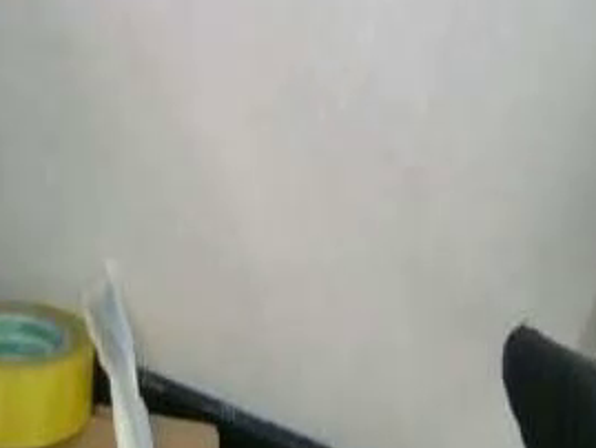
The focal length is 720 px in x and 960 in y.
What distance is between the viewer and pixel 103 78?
46.9 cm

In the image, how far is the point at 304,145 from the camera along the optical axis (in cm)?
45.5

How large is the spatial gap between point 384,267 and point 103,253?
0.206 meters

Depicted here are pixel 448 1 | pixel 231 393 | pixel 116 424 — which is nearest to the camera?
pixel 448 1

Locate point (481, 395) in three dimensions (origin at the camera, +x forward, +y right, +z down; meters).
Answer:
(0.501, 0.120, 0.087)

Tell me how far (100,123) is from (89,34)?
46 mm

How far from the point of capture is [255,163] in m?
0.468

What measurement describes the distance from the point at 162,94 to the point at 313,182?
0.343 feet

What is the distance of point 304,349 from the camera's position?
52.0cm

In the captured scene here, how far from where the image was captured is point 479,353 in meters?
0.486

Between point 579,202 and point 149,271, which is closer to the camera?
point 579,202

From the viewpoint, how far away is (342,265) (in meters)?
0.484

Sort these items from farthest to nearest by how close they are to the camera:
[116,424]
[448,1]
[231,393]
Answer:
[231,393], [116,424], [448,1]

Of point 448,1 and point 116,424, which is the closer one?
point 448,1

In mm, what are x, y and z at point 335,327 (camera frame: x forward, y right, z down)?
(505, 24, 54)

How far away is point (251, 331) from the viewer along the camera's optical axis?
20.67 inches

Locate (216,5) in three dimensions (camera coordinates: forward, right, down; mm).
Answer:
(433, -49, -95)

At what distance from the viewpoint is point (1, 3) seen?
0.463 m

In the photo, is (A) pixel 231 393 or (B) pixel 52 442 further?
(A) pixel 231 393

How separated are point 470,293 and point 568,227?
0.062 meters

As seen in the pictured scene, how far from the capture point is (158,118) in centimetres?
47.1

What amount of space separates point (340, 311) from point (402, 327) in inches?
1.61

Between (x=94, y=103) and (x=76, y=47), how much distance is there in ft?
0.097
